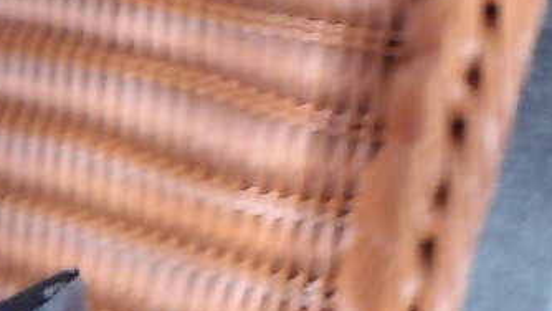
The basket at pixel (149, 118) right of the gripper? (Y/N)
N.
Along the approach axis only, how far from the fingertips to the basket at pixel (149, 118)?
Roughly 0.081 m.
